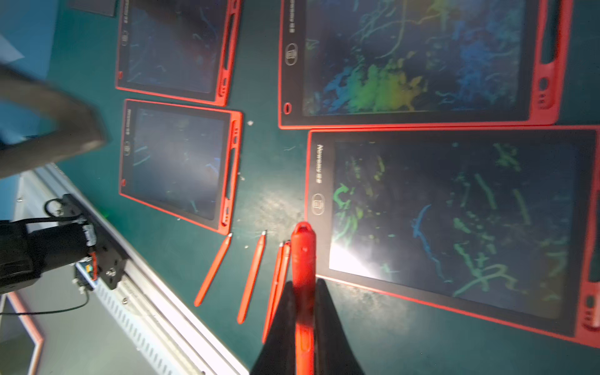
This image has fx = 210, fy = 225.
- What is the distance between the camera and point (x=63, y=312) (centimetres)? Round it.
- The camera is separated from point (x=63, y=312) by 43 centimetres.
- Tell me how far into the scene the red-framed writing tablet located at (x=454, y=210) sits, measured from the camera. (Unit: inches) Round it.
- From where the picture was taken, the red-framed writing tablet located at (x=454, y=210) is about 7 inches away.
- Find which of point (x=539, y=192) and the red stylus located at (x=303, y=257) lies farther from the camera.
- From the camera's viewpoint, the farther of point (x=539, y=192) and the red stylus located at (x=303, y=257) is point (x=539, y=192).
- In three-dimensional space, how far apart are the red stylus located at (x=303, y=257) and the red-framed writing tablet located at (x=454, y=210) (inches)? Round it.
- Measured point to point, the red stylus located at (x=303, y=257) and the red-framed writing tablet located at (x=454, y=210) are 6 inches apart.
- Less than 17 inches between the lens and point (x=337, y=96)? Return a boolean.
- true
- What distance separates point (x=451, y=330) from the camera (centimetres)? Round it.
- From the lens, point (x=451, y=330) is about 18 centimetres away.
